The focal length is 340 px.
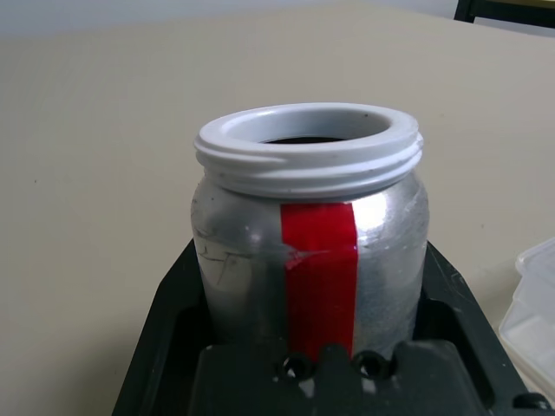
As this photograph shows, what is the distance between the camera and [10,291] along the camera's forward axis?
18.2 cm

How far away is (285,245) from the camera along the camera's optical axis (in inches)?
2.55

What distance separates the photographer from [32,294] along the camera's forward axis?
180mm

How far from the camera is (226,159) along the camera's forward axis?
0.07m

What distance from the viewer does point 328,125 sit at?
95 mm

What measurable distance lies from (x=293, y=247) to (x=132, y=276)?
0.504 feet

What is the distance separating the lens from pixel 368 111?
0.09 meters

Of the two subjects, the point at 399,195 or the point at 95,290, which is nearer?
the point at 399,195

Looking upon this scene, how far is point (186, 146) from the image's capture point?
0.31 m

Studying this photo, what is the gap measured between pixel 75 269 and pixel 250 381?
177 millimetres

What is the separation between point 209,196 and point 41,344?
0.14 metres

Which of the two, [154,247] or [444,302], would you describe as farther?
[154,247]

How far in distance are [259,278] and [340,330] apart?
20 millimetres

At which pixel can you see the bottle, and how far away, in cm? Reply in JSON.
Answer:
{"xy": [311, 252], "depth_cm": 6.4}

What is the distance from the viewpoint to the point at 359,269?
0.07m

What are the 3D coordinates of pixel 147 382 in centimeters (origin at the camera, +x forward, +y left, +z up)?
(6.6, 2.6, -3.4)

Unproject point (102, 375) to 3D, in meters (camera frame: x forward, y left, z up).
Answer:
(0.145, 0.076, -0.071)

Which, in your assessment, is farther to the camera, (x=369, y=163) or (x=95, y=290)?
(x=95, y=290)
